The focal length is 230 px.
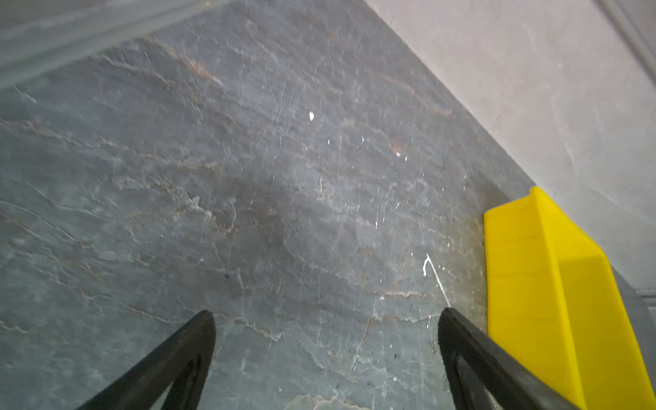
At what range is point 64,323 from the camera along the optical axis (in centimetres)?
12.2

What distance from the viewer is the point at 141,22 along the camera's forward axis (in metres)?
0.20

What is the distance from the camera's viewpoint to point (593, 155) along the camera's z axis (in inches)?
18.76

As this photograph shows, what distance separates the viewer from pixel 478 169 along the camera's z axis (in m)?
0.40

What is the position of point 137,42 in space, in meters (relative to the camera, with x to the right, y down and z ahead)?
(-0.162, -0.129, 0.190)

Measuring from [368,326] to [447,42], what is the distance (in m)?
0.51

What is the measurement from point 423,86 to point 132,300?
475 mm

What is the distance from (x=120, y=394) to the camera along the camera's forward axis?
0.06 metres

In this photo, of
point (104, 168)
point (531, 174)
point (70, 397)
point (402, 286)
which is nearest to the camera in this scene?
point (70, 397)

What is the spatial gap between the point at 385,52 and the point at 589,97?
15.40 inches

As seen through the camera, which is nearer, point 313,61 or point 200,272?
point 200,272

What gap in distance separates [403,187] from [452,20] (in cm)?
35.8

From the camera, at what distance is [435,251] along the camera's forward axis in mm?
277

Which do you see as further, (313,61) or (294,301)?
(313,61)

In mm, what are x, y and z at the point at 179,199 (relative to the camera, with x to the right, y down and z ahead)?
(-108, -4, 167)

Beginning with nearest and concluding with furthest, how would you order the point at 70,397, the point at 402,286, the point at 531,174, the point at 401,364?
1. the point at 70,397
2. the point at 401,364
3. the point at 402,286
4. the point at 531,174

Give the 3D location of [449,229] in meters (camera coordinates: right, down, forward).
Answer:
(0.159, 0.030, 0.304)

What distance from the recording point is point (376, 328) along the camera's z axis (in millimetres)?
206

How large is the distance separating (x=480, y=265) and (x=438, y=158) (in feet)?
0.50

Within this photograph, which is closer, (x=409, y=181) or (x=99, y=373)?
(x=99, y=373)

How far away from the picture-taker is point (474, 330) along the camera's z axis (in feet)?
0.26

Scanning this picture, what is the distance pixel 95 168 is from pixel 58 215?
0.108ft

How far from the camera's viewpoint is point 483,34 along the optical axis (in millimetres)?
417
